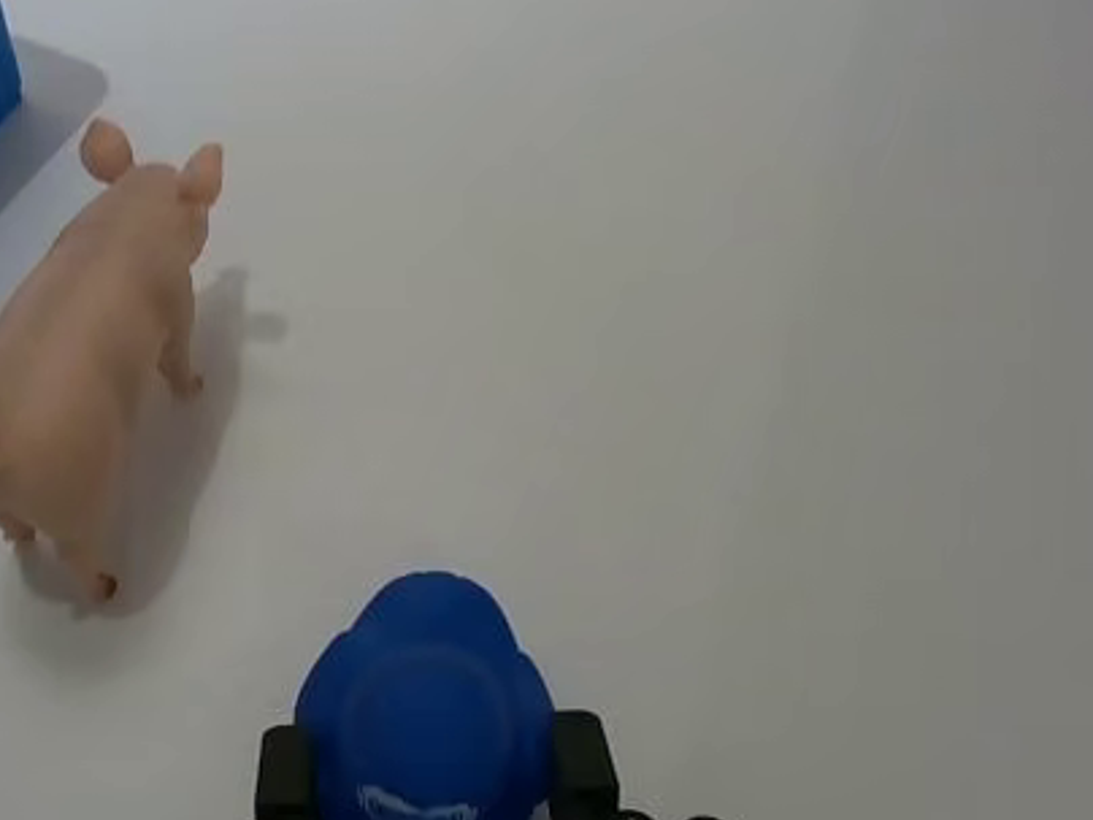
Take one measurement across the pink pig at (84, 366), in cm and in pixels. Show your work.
True span ≈ 8.0 cm
Opposite edges: (11, 541), (168, 167)
Span in the image = √((168 - 11)² + (541 - 167)²) = 406 px
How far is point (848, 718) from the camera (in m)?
0.192
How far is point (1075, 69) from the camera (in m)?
0.307
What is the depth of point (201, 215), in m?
0.215
